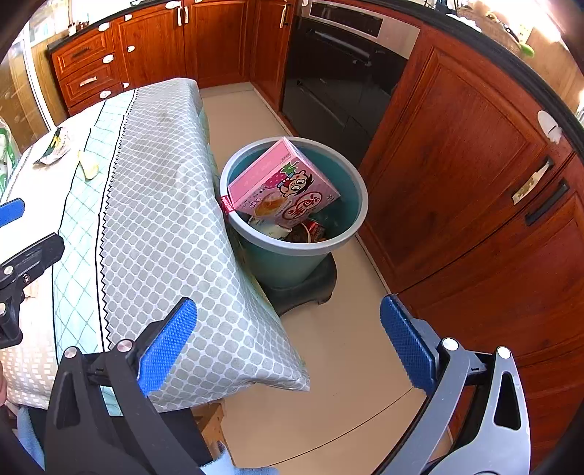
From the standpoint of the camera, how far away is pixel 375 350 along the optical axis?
0.62 m

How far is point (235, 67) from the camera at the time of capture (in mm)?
1074

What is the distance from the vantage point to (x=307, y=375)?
21.0cm

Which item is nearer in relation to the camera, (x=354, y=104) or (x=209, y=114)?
(x=354, y=104)

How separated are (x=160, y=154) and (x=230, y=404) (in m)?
0.65

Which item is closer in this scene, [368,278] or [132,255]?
[132,255]

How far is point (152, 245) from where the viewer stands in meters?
0.19

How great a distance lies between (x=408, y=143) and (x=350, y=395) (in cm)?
71.3

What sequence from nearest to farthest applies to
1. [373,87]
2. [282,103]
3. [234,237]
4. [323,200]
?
[234,237] < [323,200] < [373,87] < [282,103]

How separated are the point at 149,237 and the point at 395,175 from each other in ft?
1.72

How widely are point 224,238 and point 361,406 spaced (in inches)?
26.62

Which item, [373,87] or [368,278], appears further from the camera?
[368,278]

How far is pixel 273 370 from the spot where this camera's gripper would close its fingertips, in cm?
9.3

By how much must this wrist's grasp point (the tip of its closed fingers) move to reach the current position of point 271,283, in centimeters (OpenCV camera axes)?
(-3.8, 6.9, 35.8)

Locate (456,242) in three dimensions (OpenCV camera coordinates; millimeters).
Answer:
(353, 14, 377)

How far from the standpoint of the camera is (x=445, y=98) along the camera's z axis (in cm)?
28.3

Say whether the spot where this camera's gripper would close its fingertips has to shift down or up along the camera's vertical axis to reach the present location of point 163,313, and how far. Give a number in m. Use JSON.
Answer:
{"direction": "down", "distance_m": 0.032}

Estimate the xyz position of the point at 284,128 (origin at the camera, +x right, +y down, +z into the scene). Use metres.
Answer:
(-0.023, -0.552, 1.060)

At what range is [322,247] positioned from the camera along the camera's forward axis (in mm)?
282

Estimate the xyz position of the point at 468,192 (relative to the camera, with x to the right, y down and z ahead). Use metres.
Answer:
(0.343, -0.082, 0.320)

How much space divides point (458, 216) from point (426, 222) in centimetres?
9.5

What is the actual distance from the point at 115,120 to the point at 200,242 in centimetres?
34.2

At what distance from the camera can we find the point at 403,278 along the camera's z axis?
1.862 ft

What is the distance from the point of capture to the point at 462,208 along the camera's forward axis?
1.129 ft

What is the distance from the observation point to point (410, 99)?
0.36 meters

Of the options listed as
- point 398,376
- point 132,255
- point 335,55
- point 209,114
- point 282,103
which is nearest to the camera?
point 132,255

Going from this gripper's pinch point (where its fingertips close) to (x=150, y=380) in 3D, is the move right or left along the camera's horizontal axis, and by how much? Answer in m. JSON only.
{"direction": "left", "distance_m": 0.050}
